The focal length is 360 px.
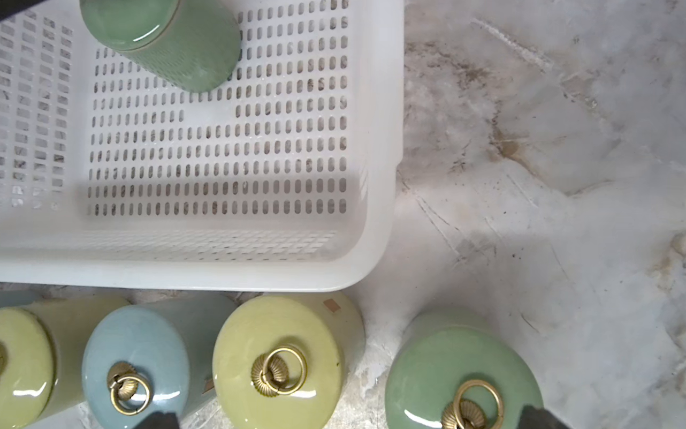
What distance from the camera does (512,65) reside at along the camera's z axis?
271mm

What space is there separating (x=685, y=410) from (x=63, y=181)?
0.52m

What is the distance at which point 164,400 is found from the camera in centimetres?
21.5

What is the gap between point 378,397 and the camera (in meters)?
0.27

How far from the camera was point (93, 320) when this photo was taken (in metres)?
0.29

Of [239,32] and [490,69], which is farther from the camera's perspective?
[239,32]

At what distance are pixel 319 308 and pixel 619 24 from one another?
28.1 centimetres

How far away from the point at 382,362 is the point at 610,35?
0.914ft

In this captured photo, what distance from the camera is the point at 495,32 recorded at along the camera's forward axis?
0.28 metres

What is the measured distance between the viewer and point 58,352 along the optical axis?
25.0 cm

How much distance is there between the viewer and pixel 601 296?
0.24m

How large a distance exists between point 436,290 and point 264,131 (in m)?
0.19

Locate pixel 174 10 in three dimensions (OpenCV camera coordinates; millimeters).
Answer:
(-108, -121, 236)

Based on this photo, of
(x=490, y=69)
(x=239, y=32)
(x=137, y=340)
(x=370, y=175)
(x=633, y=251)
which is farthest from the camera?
(x=239, y=32)

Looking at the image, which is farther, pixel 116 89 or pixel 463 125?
pixel 116 89

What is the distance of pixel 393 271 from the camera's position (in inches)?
10.95

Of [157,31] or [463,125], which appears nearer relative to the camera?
[157,31]

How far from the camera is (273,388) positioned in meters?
0.19

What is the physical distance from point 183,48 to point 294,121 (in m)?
0.09

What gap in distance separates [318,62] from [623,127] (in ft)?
0.76

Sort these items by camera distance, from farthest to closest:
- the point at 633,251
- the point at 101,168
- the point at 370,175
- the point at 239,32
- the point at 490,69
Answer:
the point at 101,168 > the point at 239,32 > the point at 490,69 > the point at 633,251 > the point at 370,175

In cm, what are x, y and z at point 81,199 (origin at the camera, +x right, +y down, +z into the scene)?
(-24.8, -1.3, 34.8)

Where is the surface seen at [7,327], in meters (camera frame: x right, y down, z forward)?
(-0.226, 0.071, 0.245)
